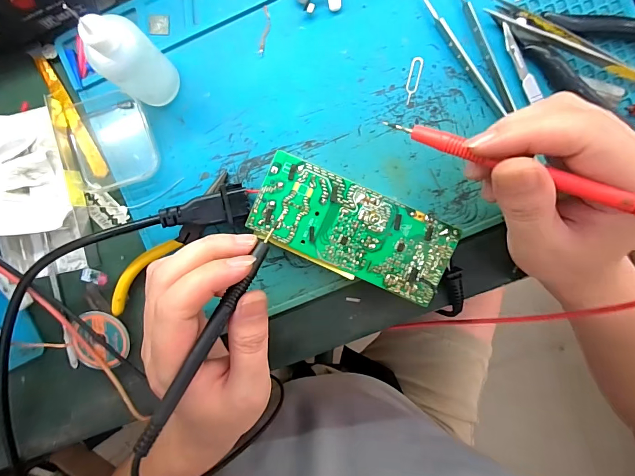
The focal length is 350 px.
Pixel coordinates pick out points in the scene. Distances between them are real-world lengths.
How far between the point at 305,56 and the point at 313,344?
21.0cm

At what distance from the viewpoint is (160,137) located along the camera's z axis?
251 millimetres

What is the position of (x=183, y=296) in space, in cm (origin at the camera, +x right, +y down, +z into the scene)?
(-6.4, 2.8, 16.4)

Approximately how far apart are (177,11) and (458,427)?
1.944 feet

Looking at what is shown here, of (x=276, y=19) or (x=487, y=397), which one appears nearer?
(x=276, y=19)

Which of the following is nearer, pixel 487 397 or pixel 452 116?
pixel 452 116

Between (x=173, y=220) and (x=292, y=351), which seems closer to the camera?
(x=173, y=220)

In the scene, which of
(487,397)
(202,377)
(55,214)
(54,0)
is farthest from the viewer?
(487,397)

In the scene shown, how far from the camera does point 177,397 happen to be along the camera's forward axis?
16.5cm

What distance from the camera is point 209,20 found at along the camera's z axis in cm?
24.4

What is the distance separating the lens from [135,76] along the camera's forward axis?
8.15 inches

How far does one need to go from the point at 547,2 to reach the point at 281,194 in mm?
225

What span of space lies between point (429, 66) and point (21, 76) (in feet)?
1.00

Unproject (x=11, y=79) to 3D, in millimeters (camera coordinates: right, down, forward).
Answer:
(-232, -120, 249)

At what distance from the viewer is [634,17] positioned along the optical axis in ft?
0.82

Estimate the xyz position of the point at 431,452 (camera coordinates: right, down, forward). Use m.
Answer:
(0.098, 0.186, 0.316)

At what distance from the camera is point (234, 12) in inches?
9.59

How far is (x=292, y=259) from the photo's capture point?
262mm

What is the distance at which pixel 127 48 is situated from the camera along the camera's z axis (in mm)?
190

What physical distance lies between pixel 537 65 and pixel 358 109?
12.2cm

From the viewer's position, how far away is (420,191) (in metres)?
0.26

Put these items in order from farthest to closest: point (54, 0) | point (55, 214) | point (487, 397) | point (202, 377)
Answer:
point (487, 397), point (55, 214), point (54, 0), point (202, 377)

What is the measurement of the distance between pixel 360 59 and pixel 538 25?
0.12 meters
